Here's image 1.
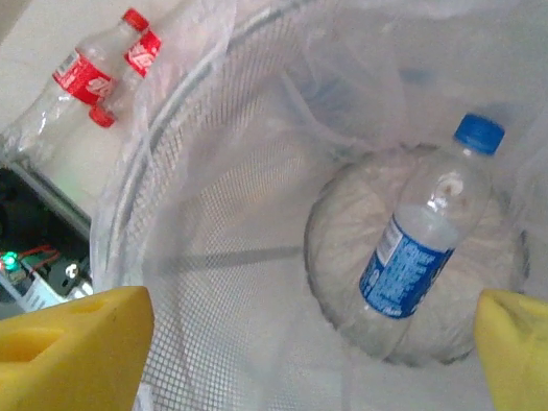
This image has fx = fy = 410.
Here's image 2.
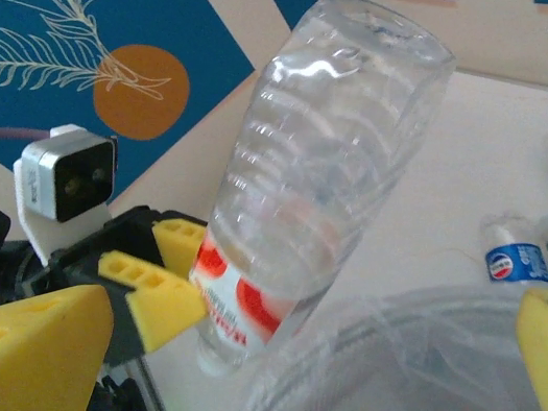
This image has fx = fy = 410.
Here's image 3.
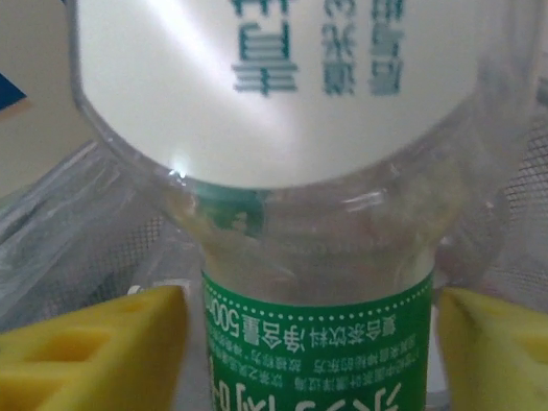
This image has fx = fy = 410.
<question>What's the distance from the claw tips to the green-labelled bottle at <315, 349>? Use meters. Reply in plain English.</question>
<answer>Distance from the fingertips to the green-labelled bottle at <315, 349>: 0.023 m.</answer>
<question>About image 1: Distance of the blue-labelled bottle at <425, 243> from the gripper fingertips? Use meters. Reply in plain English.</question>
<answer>Distance from the fingertips to the blue-labelled bottle at <425, 243>: 0.229 m.</answer>
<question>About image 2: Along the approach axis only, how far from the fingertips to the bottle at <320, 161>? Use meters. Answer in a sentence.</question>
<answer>Along the tool axis, the bottle at <320, 161> sits beyond the tool tip by 0.068 m.</answer>
